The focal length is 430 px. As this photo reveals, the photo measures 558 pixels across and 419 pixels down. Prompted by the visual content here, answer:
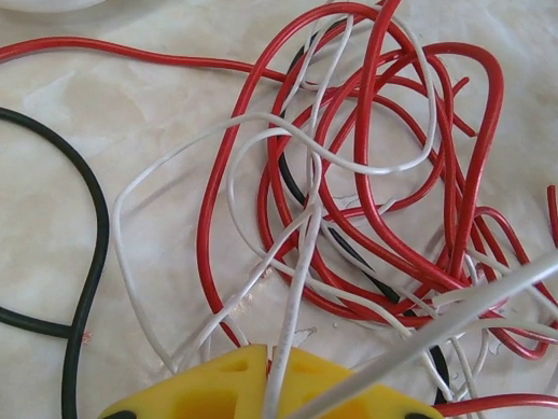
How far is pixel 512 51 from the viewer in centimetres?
25.6

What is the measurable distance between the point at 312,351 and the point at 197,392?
0.205 feet

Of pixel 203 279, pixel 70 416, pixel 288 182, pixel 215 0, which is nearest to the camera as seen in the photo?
pixel 70 416

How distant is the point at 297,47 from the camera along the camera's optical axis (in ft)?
0.61

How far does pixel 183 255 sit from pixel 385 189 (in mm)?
85

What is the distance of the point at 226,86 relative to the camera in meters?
0.16

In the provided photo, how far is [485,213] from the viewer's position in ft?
0.57

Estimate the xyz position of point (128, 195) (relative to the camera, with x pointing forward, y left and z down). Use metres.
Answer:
(0.128, 0.046, -0.004)

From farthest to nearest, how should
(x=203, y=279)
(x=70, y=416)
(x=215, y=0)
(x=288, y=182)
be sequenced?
(x=215, y=0), (x=288, y=182), (x=203, y=279), (x=70, y=416)

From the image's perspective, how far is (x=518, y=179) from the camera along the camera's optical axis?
204mm

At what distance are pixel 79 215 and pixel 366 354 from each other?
97 mm

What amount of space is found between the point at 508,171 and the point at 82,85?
7.40 inches

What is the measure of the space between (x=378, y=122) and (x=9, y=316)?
0.15m

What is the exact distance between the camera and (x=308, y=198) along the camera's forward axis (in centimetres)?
14.7

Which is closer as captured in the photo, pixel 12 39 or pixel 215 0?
pixel 12 39

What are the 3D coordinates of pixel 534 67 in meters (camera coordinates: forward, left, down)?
(0.258, -0.154, -0.086)

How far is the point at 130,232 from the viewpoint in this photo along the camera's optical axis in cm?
12.3

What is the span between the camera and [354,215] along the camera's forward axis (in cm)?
15.3

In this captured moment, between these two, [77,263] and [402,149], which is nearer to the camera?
[77,263]

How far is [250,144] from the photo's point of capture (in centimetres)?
14.8

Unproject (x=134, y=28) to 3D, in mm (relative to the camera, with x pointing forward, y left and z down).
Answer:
(156, 54, -67)

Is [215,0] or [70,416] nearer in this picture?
[70,416]

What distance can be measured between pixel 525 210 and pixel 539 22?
0.550ft
